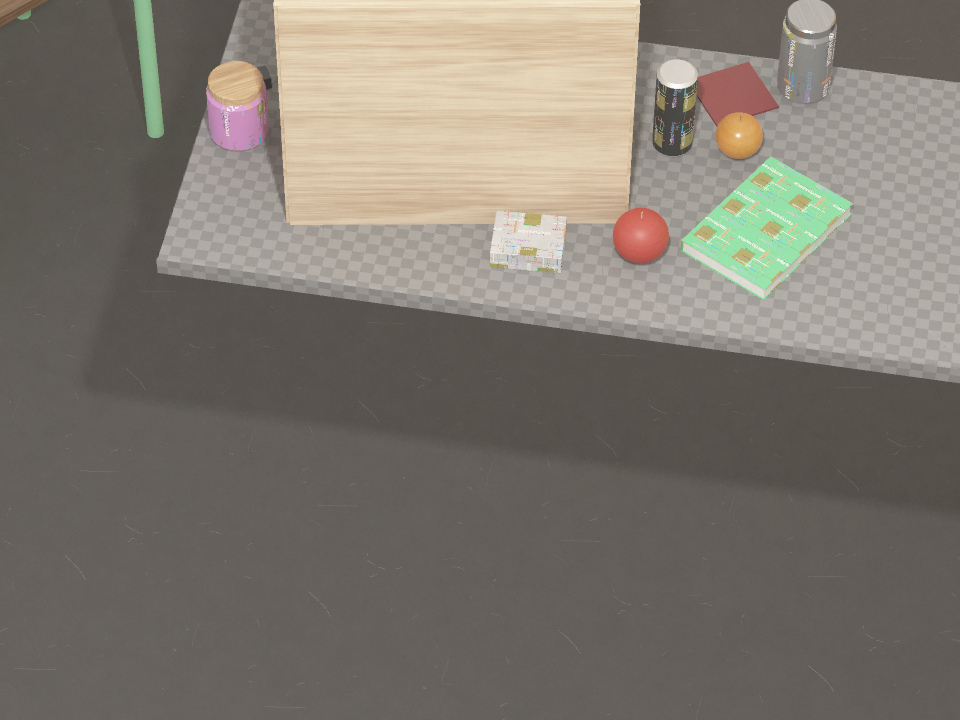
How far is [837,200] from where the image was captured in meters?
4.194

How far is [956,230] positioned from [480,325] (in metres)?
1.204

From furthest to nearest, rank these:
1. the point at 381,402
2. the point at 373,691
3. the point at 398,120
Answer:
the point at 381,402 > the point at 373,691 > the point at 398,120

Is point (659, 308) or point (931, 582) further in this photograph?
point (931, 582)

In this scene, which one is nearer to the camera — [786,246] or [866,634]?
[786,246]

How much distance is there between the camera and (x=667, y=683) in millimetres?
4772

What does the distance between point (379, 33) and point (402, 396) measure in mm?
1275

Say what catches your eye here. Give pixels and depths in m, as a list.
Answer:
- book [766,227]: 4.163 m

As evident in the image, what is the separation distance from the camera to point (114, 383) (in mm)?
5137

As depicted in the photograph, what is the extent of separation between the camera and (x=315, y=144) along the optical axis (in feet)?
13.373

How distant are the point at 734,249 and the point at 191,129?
1.604 meters

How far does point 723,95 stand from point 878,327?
44.1 cm

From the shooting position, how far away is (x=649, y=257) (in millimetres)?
4117

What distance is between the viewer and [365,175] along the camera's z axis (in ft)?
13.518

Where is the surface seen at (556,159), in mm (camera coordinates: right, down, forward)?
(97, -253, 4102)

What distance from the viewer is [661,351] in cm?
518.5

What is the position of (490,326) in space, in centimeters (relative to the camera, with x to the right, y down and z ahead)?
(1.7, -5.4, 521.8)

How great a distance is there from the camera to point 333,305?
17.207 feet
